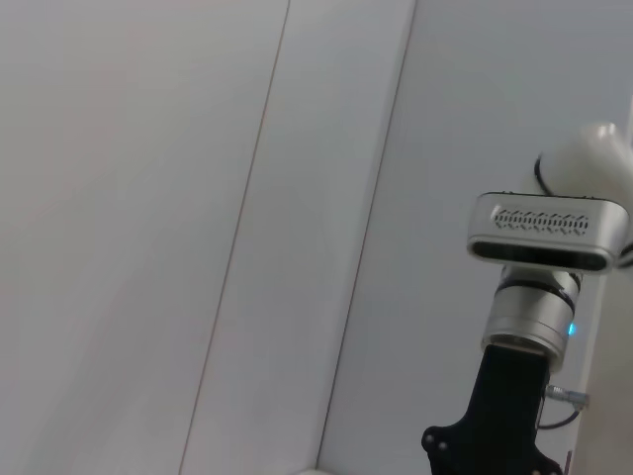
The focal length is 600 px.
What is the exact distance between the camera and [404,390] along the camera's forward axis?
40.21 inches

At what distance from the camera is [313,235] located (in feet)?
3.04

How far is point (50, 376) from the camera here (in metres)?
0.54

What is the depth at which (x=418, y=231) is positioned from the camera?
104.9 centimetres

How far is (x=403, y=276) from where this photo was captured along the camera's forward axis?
1050 mm

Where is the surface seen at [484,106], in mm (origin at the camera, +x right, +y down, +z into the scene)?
(296, -228, 1032)

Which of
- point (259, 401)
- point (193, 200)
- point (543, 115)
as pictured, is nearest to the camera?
point (193, 200)

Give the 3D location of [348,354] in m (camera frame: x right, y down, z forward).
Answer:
(0.069, 0.205, 1.075)

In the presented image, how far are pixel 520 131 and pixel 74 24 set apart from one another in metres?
0.73

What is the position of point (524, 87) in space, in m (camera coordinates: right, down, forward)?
(0.355, -0.253, 1.007)

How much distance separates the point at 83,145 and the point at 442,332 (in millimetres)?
678

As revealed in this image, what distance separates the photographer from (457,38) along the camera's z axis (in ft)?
3.52

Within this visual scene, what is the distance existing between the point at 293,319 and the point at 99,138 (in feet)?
1.50

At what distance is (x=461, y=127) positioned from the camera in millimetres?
1044

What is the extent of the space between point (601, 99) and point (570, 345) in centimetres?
38.7

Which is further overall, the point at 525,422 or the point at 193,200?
the point at 193,200

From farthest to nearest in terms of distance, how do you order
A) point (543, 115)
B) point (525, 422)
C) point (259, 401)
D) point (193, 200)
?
1. point (543, 115)
2. point (259, 401)
3. point (193, 200)
4. point (525, 422)

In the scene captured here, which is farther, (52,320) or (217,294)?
(217,294)

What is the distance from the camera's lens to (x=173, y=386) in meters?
0.69

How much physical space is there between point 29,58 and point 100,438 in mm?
360

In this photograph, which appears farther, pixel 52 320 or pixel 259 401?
pixel 259 401

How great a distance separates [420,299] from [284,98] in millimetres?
432

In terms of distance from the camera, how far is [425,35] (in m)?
1.10
